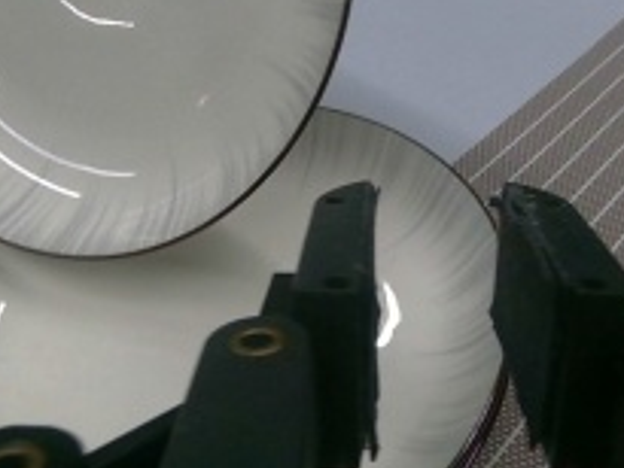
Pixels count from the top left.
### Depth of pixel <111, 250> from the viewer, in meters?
roughly 0.211 m

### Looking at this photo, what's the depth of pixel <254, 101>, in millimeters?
roughly 201 mm

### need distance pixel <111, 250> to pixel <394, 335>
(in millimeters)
roughly 91 mm

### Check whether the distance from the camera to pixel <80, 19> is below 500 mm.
yes

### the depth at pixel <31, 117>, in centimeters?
roughly 22.7 cm

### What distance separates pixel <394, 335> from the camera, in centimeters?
roughly 20.9 cm

